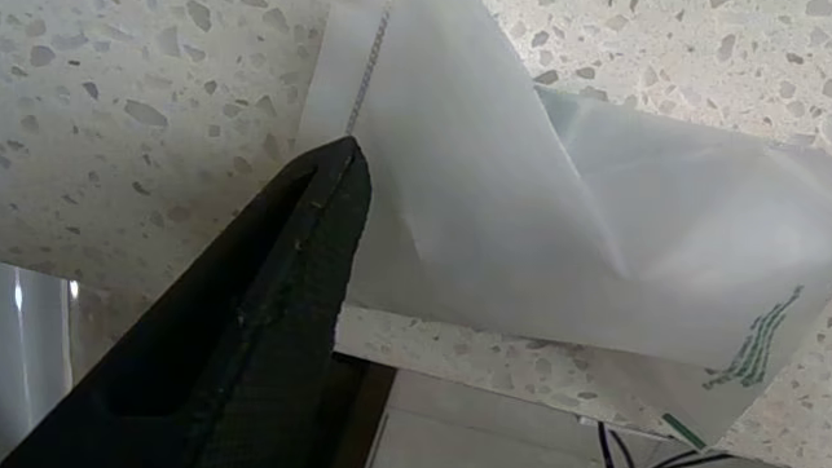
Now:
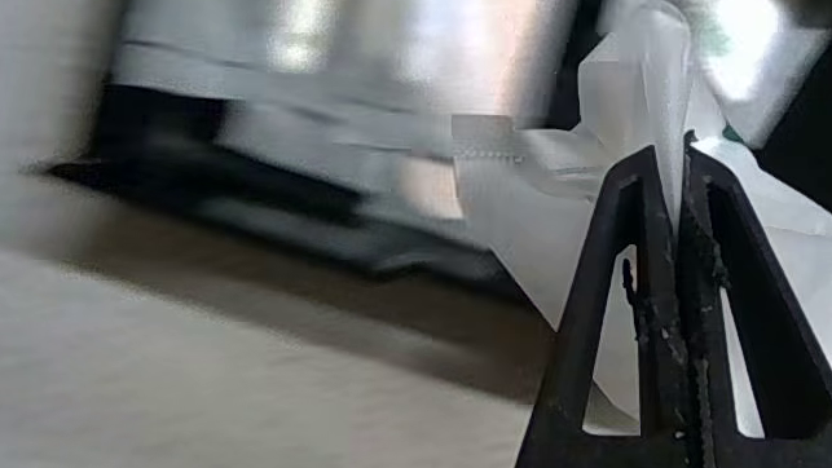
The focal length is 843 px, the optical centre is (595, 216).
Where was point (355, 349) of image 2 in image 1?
out of view
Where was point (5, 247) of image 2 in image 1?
out of view
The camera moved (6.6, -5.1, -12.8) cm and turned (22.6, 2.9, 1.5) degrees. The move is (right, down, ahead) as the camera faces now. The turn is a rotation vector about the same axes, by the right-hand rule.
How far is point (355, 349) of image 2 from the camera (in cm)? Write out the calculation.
In image 1: out of view, so can't triangulate
Depth ≈ 25.9 cm
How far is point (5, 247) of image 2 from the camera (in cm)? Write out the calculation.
In image 1: out of view, so can't triangulate
Depth ≈ 25.1 cm
